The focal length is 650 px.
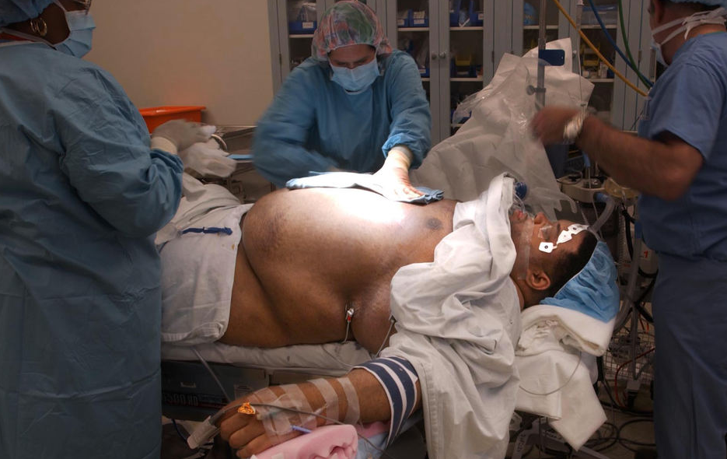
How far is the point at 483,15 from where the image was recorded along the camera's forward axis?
145 inches

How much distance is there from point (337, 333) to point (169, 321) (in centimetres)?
43

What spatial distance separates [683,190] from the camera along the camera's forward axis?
1359 mm

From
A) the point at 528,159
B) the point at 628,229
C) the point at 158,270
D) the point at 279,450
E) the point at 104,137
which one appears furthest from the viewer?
the point at 628,229

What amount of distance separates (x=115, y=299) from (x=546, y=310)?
1011 mm

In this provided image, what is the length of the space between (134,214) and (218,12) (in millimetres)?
3678

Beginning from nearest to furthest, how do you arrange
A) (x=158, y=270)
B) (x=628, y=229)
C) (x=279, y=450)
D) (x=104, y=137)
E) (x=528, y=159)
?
(x=279, y=450) < (x=104, y=137) < (x=158, y=270) < (x=528, y=159) < (x=628, y=229)

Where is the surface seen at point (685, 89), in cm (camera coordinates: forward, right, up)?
(137, 68, 30)

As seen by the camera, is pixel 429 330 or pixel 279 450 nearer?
pixel 279 450

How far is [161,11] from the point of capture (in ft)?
15.6

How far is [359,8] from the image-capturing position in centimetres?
213

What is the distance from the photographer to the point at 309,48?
4.09 m

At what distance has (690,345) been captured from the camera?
59.8 inches

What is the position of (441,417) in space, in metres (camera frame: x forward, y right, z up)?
(1.26, 0.15, -0.37)

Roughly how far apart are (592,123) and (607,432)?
1359 mm

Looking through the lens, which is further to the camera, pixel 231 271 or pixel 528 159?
pixel 528 159

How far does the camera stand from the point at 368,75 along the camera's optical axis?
87.8 inches

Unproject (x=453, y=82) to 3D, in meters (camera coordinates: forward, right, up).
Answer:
(3.92, 0.54, 0.88)

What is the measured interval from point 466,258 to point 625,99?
2573 millimetres

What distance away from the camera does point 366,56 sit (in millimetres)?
2216

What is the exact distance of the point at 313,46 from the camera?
2.26 meters

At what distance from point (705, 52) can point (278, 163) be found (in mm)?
1291

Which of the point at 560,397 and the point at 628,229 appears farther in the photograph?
the point at 628,229
